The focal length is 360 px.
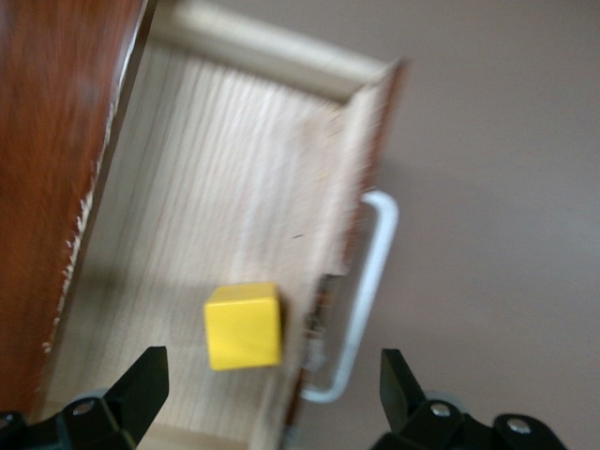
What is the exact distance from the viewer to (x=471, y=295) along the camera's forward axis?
0.420 m

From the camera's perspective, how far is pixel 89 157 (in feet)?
0.666

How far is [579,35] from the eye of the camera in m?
0.404

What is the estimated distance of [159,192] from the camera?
279 millimetres

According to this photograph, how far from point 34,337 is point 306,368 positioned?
16.9cm

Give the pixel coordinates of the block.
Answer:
(244, 325)

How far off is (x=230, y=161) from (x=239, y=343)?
13.5 cm

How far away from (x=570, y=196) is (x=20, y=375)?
0.532m

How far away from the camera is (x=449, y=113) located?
40.7cm

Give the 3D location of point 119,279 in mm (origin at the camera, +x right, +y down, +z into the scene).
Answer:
(-144, 42, 284)

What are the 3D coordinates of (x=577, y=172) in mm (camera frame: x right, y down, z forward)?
(316, -62, 413)

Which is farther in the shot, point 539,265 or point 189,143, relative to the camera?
point 539,265

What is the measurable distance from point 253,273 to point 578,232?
38.4 cm

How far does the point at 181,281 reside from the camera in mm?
286

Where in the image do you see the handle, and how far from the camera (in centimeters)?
[365,291], 29.3 centimeters

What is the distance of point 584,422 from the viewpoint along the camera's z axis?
43.2 cm

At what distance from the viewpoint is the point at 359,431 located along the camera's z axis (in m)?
0.428

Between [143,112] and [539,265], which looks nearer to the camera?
[143,112]

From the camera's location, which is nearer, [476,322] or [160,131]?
[160,131]
